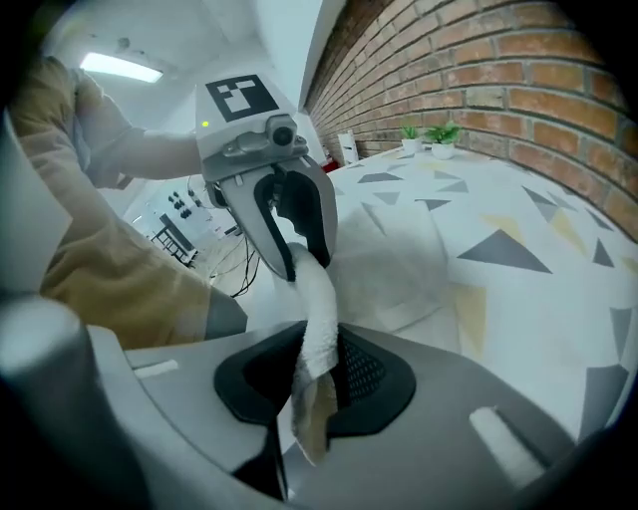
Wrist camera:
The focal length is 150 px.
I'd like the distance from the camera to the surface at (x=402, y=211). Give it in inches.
8.1 in.
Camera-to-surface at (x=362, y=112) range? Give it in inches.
26.5 in.
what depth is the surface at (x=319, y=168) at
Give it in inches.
5.5 in.
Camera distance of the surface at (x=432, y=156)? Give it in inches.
12.7 in.
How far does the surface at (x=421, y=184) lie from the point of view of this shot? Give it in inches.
9.4 in.
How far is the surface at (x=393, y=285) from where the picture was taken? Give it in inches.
5.2 in.
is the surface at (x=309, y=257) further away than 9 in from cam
No.
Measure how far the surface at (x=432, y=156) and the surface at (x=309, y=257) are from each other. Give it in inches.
18.2 in.
